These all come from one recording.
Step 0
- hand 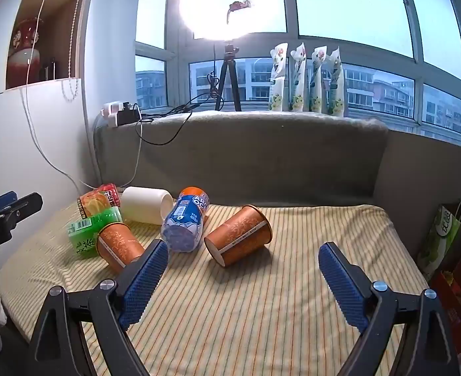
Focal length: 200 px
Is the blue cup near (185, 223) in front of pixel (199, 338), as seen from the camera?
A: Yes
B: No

B

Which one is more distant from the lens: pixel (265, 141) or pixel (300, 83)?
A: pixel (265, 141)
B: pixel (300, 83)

B

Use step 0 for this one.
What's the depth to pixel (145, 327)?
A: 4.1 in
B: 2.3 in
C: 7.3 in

C

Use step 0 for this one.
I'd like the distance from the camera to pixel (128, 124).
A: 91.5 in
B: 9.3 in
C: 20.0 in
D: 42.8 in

C

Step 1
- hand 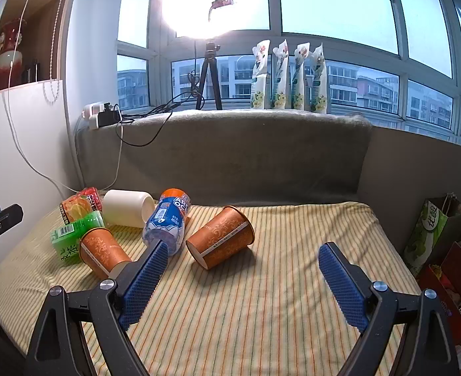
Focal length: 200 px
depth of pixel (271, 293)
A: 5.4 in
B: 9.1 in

B

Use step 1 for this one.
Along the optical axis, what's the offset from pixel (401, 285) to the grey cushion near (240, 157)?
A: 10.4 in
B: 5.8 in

A

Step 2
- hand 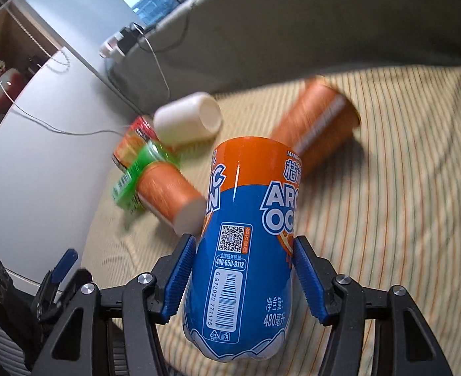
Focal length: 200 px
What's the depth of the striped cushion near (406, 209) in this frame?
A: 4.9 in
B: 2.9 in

A

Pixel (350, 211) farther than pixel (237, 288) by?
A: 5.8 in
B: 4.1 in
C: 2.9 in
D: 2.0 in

C

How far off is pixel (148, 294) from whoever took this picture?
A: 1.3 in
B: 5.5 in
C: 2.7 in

C

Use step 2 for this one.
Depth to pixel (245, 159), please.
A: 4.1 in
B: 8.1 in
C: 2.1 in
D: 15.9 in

A

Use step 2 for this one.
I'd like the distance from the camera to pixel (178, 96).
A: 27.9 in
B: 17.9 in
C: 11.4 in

B

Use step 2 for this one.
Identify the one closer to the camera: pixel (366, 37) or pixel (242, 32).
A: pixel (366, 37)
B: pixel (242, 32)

A

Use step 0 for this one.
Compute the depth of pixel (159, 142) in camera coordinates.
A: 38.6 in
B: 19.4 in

B

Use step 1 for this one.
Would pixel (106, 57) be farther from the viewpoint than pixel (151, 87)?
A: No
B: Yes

A

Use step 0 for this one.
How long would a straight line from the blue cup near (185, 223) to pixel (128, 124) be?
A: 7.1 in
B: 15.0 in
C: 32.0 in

B

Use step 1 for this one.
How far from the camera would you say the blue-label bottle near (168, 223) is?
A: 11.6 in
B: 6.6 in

A

